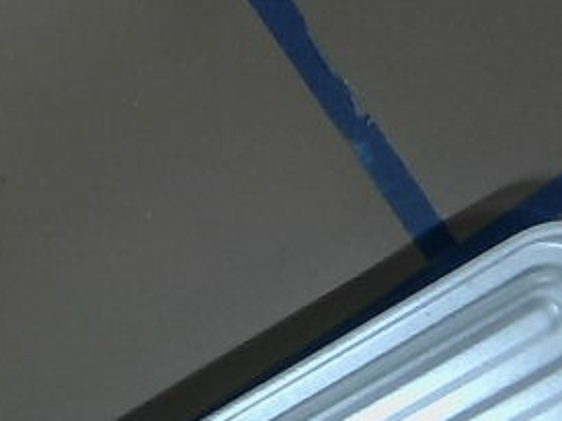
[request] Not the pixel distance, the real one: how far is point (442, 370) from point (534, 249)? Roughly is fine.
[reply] About 4 cm, straight-line.
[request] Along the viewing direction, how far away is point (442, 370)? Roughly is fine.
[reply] 29 cm.
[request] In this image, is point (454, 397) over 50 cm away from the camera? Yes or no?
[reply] No
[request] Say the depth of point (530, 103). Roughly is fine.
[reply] About 28 cm from the camera.
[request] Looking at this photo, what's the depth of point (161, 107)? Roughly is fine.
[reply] It's about 28 cm away.
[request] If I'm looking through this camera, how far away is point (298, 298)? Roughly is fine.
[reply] Point (298, 298) sits about 29 cm away.
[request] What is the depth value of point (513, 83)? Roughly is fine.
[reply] It's about 28 cm away.
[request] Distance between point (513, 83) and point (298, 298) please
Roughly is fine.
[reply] I get 9 cm.
